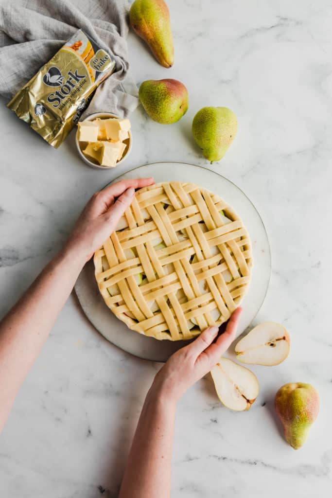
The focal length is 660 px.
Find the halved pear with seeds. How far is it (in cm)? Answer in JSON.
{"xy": [264, 345], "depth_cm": 99.2}
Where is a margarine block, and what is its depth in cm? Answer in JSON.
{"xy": [63, 88], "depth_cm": 97.3}
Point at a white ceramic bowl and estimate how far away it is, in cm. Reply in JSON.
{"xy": [84, 144], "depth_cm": 98.6}
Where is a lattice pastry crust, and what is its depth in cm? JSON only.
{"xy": [174, 262], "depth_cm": 94.0}
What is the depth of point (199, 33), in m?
1.047
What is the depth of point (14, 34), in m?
0.999
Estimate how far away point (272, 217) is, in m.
1.029
